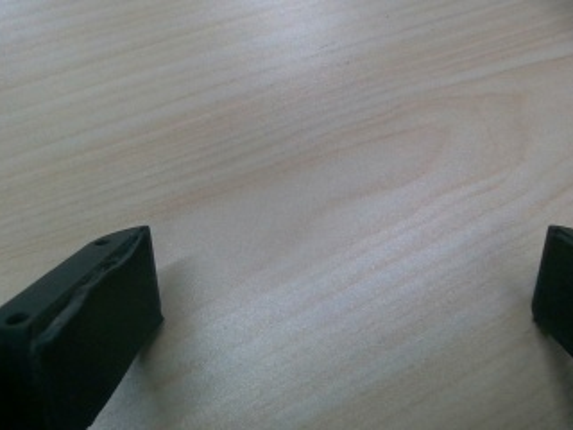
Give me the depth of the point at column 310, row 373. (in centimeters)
9.1 cm.

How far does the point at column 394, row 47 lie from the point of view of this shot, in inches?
Roughly 5.5 in.

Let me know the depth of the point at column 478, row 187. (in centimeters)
I'd say 11.2 cm.

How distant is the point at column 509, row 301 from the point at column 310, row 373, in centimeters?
About 5.4 cm apart.

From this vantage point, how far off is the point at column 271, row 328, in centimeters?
Roughly 9.6 cm from the viewpoint.

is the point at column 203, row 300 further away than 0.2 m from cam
no

